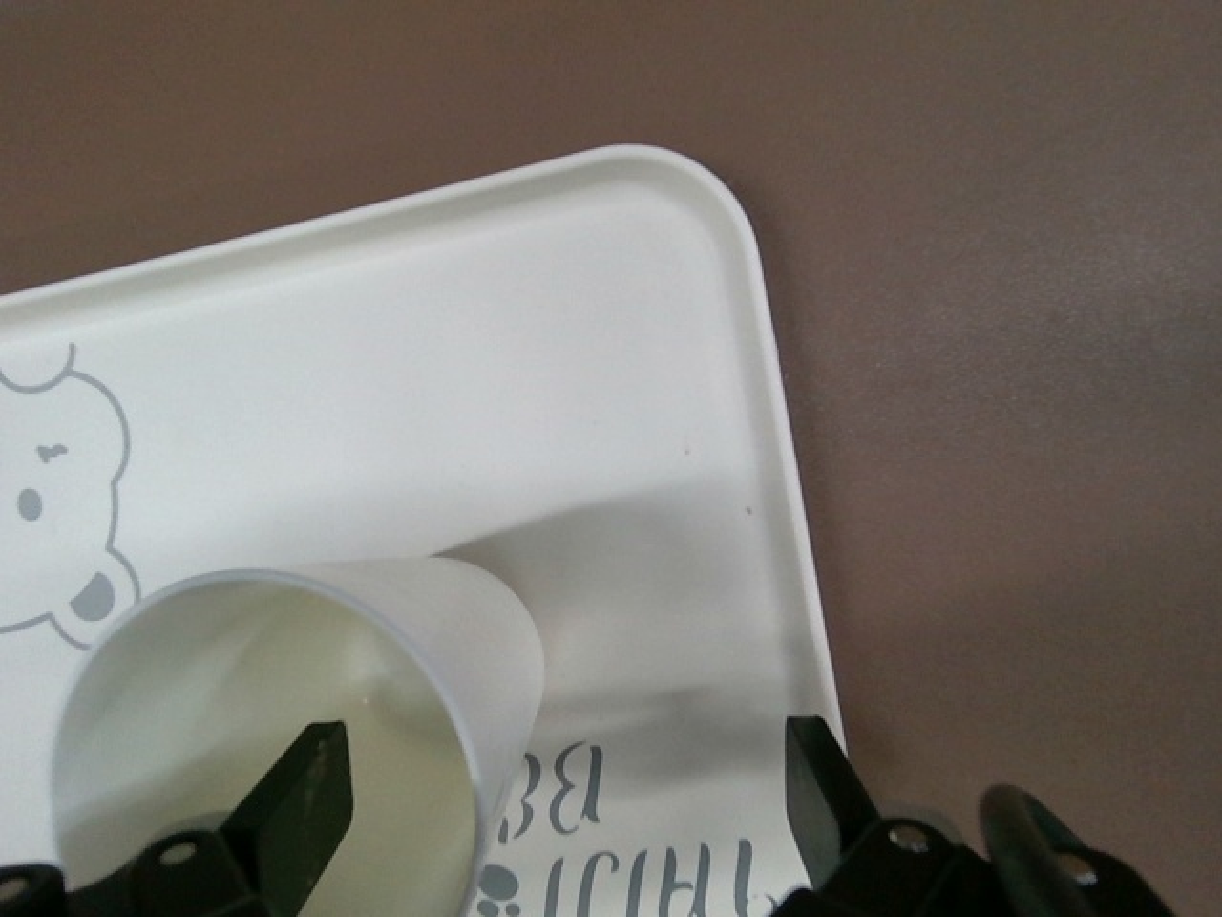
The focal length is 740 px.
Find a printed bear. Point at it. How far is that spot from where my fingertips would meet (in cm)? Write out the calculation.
Where the fingertips would meet: at (566, 730), depth ≈ 16.4 cm
Printed bear: at (65, 577), depth ≈ 21.9 cm
Forward = object depth - fingertip depth = 21.9 - 16.4 = 5.5 cm
Right of the fingertips ≈ -15.3 cm
Down from the fingertips ≈ -2.5 cm
Total distance = √(forward² + right² + down²) = √(5.5² + (-15.3)² + (-2.5)²) = 16.4 cm
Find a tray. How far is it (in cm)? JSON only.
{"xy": [510, 371], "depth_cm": 19.7}
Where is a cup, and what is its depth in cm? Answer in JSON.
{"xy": [413, 650], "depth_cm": 12.1}
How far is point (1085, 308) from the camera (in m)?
0.178
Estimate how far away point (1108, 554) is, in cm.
17.8
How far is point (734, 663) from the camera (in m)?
0.189
